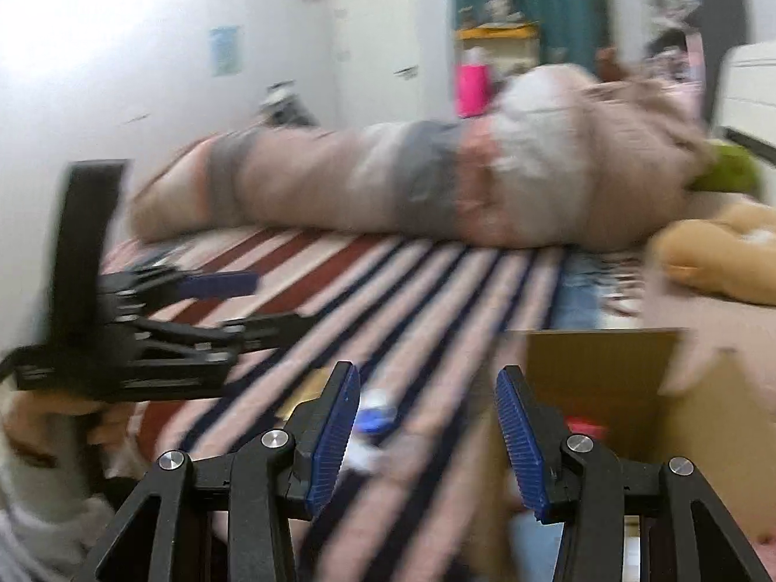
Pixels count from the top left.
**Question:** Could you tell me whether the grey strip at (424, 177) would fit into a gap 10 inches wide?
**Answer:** Yes

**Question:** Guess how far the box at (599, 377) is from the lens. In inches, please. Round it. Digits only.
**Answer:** 10

